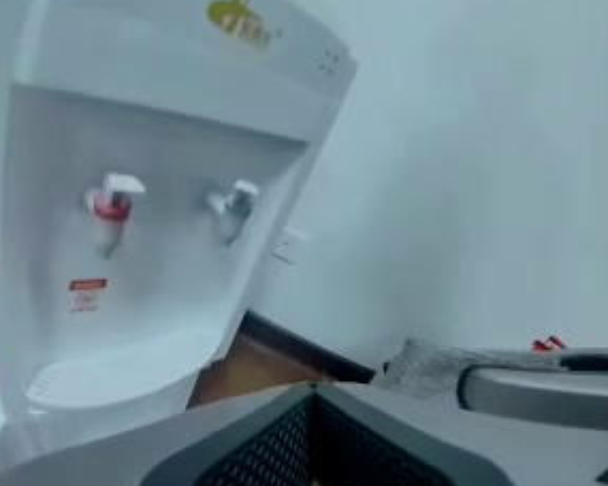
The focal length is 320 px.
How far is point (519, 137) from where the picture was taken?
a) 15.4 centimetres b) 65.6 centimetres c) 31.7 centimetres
b
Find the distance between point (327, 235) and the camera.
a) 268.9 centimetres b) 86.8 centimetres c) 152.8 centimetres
b
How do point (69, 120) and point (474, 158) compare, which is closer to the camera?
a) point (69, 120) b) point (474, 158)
a
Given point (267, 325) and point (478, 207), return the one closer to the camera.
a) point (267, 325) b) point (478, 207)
b
